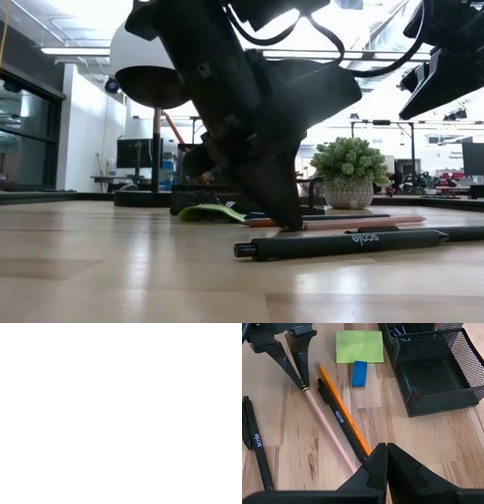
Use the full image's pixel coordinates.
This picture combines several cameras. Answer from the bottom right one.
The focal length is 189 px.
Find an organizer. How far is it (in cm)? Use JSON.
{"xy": [439, 362], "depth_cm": 30.6}
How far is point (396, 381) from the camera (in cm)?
28.6
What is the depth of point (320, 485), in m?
0.213
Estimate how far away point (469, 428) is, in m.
0.254
